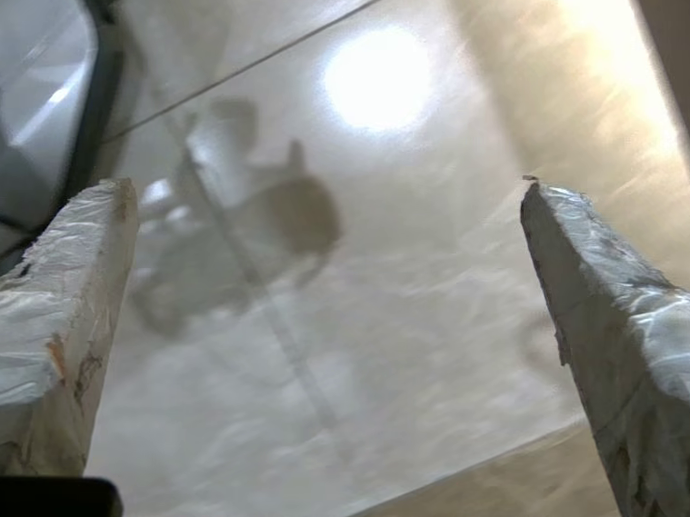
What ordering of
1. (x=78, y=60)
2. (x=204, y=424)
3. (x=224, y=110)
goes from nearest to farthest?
1. (x=78, y=60)
2. (x=224, y=110)
3. (x=204, y=424)

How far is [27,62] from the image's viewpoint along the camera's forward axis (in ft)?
1.316

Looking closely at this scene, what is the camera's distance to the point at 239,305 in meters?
0.708

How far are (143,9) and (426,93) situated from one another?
32.8cm

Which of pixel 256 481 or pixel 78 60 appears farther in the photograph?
pixel 256 481

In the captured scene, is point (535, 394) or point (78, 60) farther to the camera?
point (535, 394)

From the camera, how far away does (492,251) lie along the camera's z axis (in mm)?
705

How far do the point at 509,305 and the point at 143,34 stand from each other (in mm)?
528

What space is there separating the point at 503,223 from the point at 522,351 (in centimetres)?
16.1

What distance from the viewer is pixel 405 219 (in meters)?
0.689

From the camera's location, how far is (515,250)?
28.04 inches

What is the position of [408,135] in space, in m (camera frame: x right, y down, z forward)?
(0.070, -0.138, 0.665)

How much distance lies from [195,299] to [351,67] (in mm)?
329

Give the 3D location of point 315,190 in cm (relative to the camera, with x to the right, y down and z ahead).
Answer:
(-3.6, -7.9, 67.5)

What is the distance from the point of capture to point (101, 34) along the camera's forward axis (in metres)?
0.410

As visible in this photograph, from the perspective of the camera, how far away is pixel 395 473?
2.540 ft

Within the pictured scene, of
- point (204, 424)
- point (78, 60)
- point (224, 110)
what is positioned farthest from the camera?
point (204, 424)

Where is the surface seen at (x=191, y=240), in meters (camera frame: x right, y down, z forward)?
(-0.184, -0.021, 0.685)

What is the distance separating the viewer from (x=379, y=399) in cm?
74.5

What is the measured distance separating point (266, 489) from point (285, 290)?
0.278 meters

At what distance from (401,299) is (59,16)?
47.4 cm

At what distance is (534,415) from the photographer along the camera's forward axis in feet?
2.496
